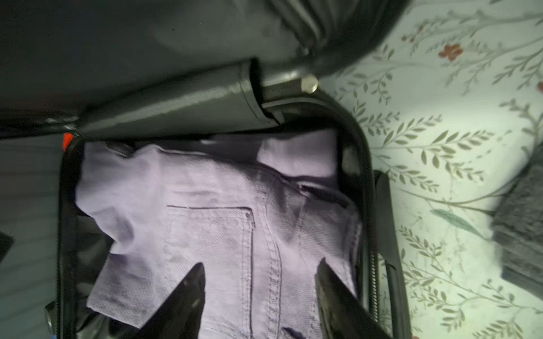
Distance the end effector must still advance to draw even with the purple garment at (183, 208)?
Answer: approximately 9.7 cm
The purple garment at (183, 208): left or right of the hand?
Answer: left
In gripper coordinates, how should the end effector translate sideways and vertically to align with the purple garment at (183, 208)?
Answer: left 7.9 cm and down 4.0 cm
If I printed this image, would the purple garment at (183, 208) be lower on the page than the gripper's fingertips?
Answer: no
